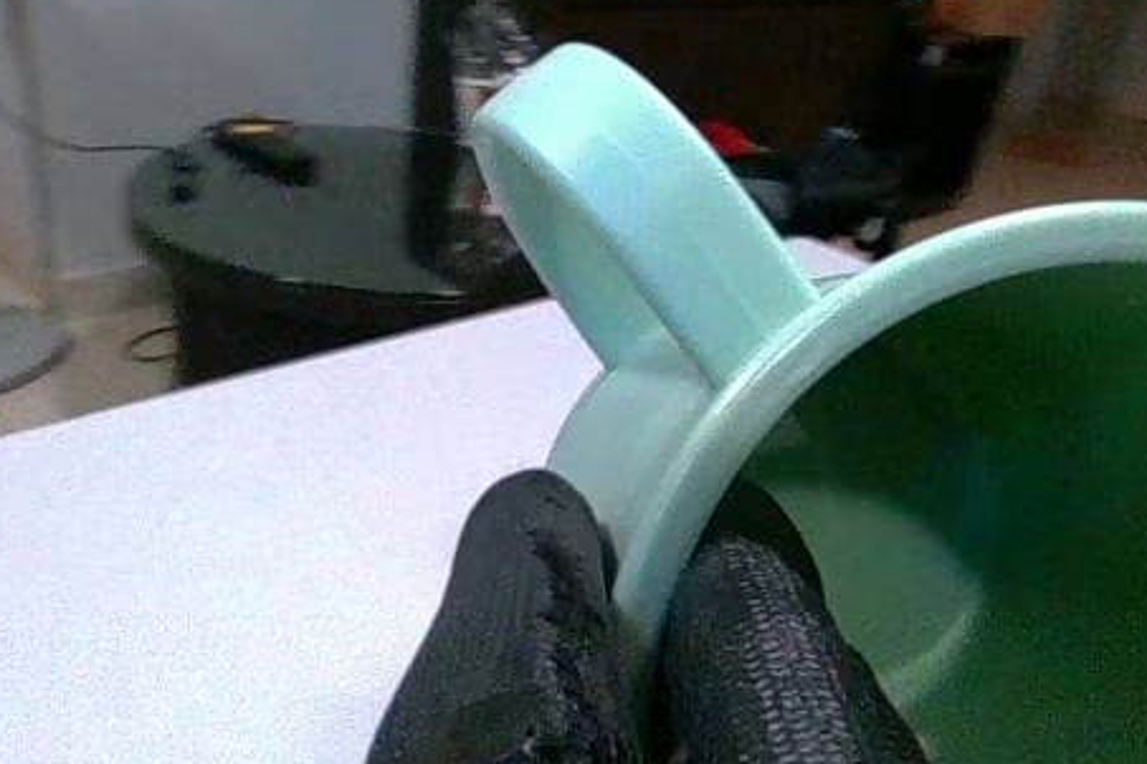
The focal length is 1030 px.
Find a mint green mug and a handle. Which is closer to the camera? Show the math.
Mint green mug: at (1052, 438), depth ≈ 13.2 cm
Handle: at (629, 216), depth ≈ 8.0 cm
Depths: 8.0 < 13.2
Closer to the camera: handle
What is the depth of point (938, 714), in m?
0.145
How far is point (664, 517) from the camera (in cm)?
7.7
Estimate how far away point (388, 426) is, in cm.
41.9
